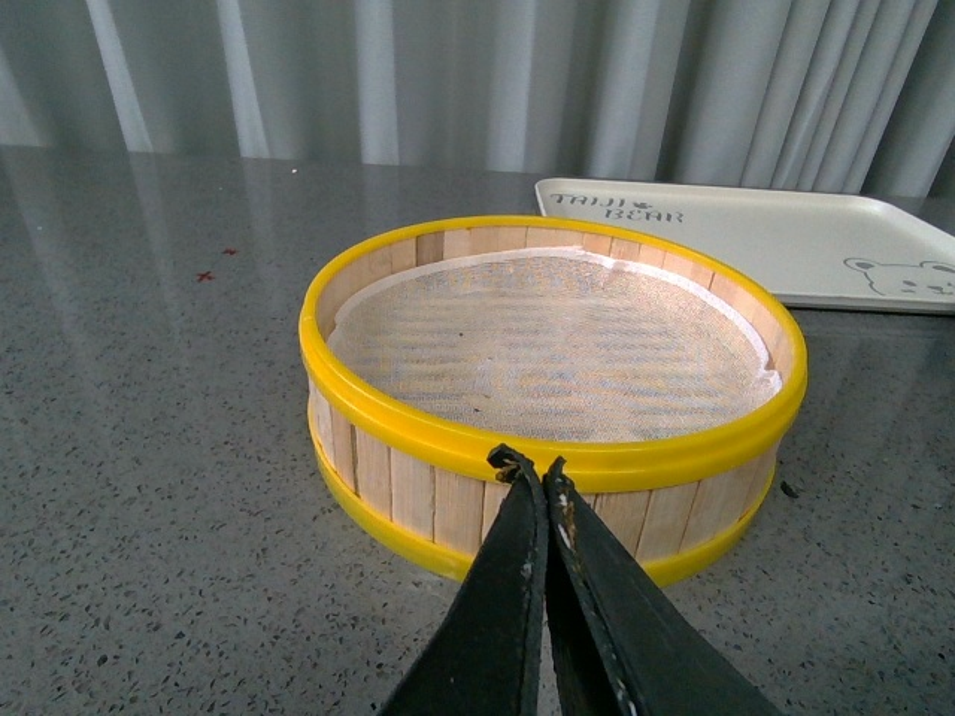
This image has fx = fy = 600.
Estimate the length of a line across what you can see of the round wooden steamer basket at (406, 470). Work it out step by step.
Real span ≈ 18.0 cm
Edges: (310, 392), (799, 406)
Span in the image = √((799 - 310)² + (406 - 392)²) = 489 px
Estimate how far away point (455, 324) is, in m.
0.32
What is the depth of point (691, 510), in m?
0.20
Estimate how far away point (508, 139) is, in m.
0.70
